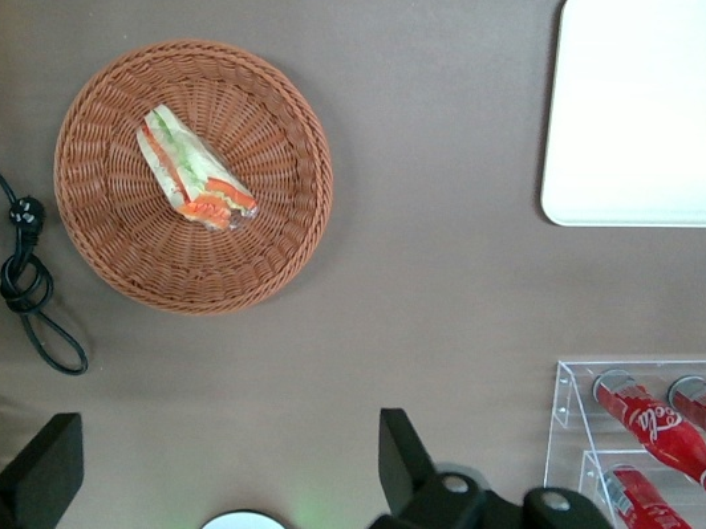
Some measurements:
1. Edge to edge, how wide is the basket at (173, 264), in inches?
11.5 in
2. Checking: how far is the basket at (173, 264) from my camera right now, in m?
0.598 m
